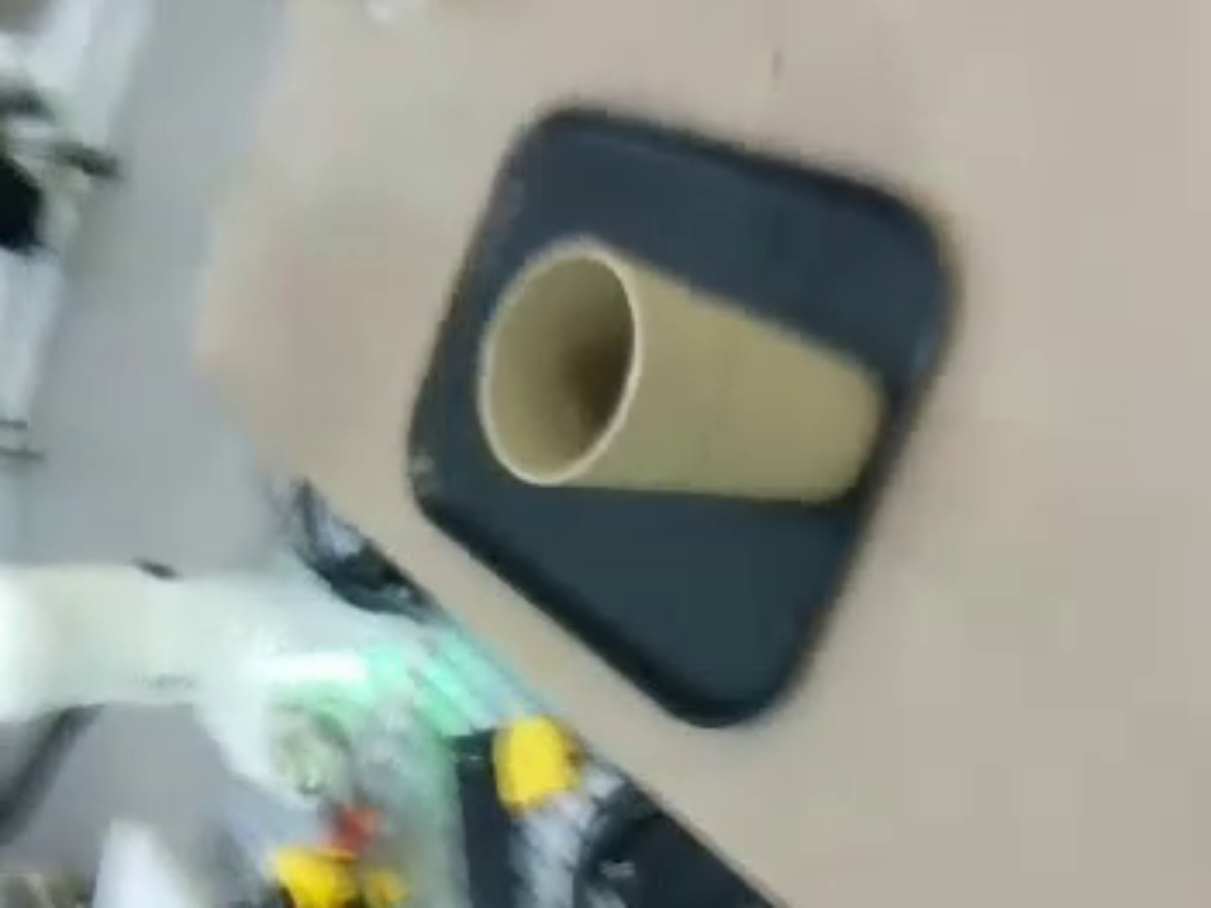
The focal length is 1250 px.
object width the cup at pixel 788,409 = 7.6 cm.
